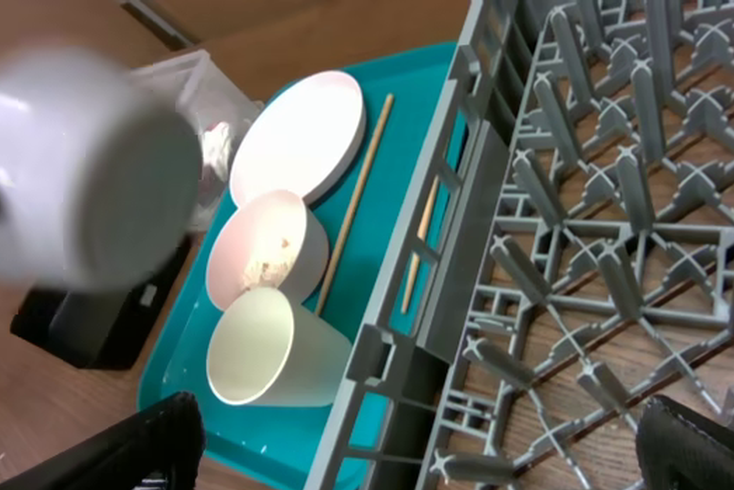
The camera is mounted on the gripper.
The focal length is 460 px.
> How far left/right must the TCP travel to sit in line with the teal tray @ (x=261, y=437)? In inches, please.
left: 5.0 in
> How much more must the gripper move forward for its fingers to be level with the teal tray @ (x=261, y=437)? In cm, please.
19.7 cm
